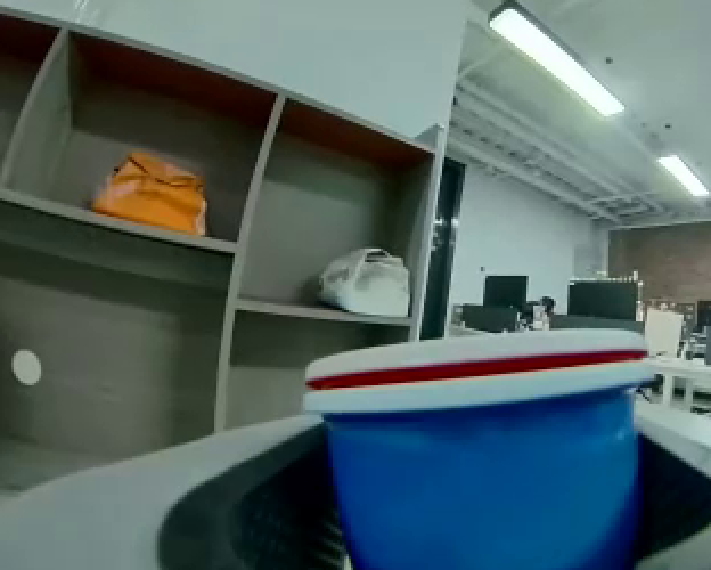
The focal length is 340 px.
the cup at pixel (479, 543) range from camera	7 cm.
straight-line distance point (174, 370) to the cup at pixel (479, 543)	57 cm.
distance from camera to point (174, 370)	54 cm.
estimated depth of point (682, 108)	177 cm.
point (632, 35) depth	139 cm.
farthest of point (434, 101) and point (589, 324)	Point (589, 324).
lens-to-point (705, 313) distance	251 cm.
